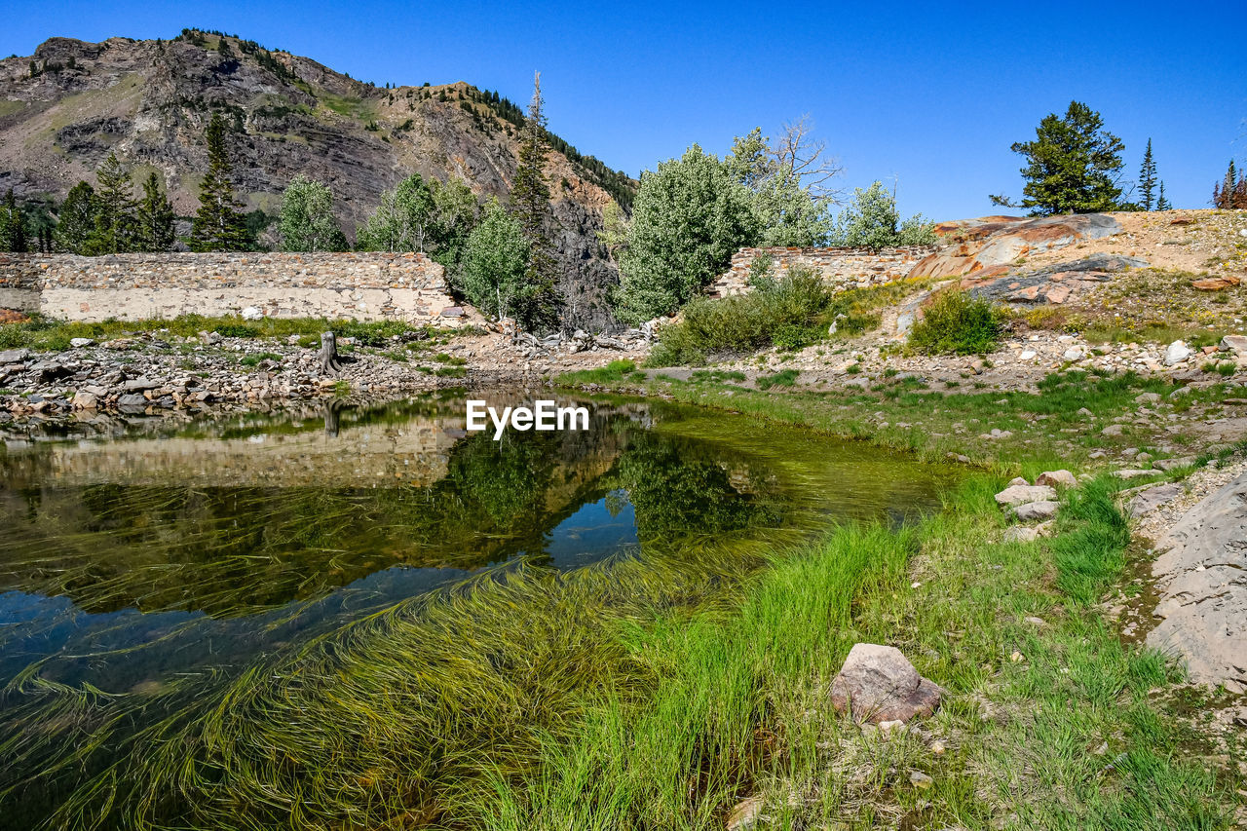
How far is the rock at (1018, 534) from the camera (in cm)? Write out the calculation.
Endpoints: (1003, 533), (1038, 533)
Real size ≈ 36.1 cm
Size in pixels = 1038 - 1003 = 35 px
Focal length ≈ 540 px
Distance = focal length × real size / size in pixels = 540 × 36.1 / 35 = 557.0 cm
